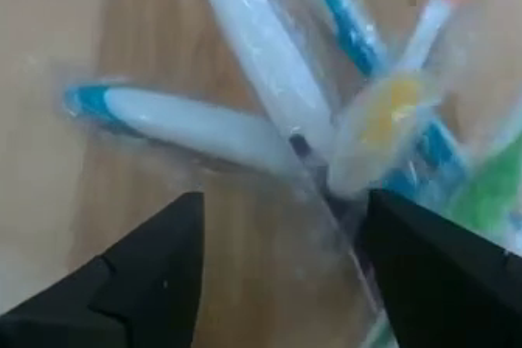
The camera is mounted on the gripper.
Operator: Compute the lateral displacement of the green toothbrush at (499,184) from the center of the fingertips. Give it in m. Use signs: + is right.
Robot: 0.046
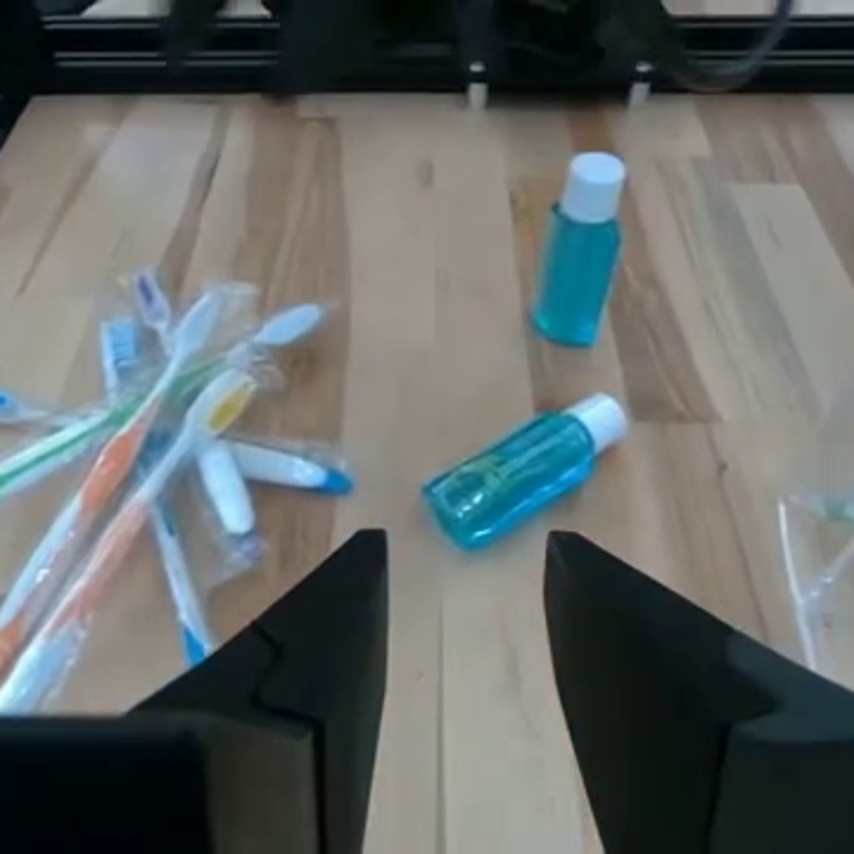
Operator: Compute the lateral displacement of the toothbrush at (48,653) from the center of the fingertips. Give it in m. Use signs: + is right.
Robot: -0.137
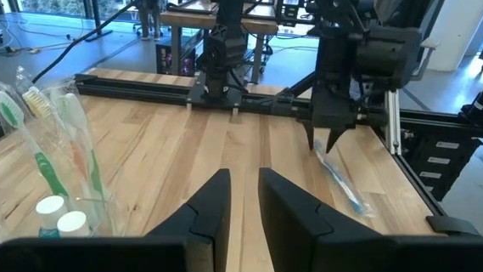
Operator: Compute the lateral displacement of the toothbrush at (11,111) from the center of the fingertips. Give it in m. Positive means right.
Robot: -0.188
